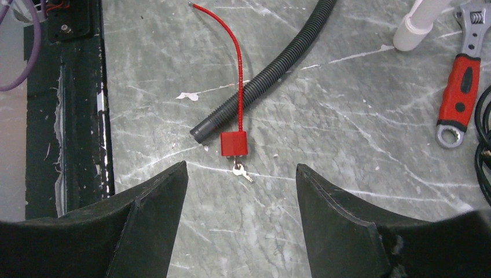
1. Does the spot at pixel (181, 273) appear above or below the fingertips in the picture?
below
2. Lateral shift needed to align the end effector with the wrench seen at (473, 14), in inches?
12.7 in to the right
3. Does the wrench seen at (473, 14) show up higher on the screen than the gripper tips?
yes
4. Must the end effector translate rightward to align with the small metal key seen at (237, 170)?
no
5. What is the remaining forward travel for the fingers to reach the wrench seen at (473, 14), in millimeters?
283 mm
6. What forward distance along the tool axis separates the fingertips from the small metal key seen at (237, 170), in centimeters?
10.1 cm
